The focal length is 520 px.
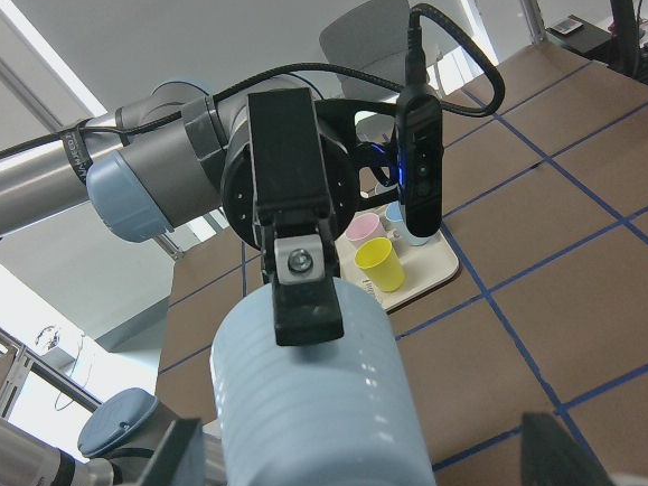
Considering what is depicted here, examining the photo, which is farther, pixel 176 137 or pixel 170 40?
pixel 170 40

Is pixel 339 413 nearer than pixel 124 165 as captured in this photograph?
Yes

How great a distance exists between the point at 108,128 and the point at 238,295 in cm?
81.0

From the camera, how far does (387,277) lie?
95.1 cm

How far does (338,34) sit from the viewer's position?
2348 millimetres

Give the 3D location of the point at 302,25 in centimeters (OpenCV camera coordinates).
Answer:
(-9.6, -97.7, 233.1)

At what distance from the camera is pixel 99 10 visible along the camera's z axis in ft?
7.111

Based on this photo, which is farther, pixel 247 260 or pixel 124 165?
pixel 247 260

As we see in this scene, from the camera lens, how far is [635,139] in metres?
0.933

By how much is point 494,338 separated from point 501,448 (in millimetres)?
173

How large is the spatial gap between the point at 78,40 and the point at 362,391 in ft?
8.151

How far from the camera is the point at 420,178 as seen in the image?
30.4 cm

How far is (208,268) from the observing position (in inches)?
56.22

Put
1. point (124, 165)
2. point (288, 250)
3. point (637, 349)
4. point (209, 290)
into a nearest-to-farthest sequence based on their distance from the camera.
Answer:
1. point (288, 250)
2. point (124, 165)
3. point (637, 349)
4. point (209, 290)

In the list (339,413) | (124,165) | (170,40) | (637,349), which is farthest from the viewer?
(170,40)

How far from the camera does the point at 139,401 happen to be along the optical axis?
0.738m

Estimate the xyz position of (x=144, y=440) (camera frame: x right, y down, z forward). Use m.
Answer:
(-0.245, 0.271, 0.712)

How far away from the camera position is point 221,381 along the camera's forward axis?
0.191m

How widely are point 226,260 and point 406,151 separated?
1156 mm

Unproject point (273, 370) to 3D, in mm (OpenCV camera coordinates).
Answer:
(-17, 43, 175)

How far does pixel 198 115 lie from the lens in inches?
15.40

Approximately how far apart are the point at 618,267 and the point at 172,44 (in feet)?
6.834

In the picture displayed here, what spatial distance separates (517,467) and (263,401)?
0.585 meters
